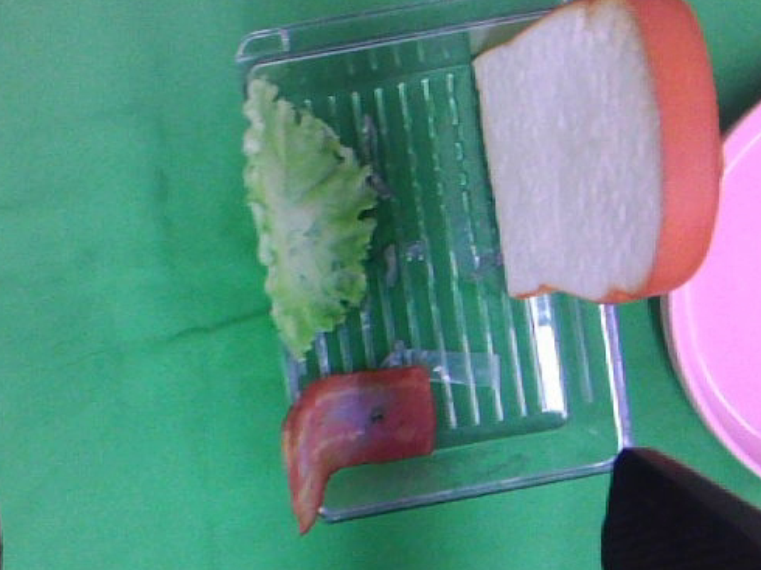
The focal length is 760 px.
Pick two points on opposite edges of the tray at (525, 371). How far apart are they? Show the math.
True size: about 20.1 cm
Edge pixels: (398, 9), (473, 494)
Size in the image = sqrt((473 - 398)^2 + (494 - 9)^2) = 491 px
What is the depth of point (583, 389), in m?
0.358
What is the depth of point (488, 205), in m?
0.351
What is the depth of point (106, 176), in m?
0.347
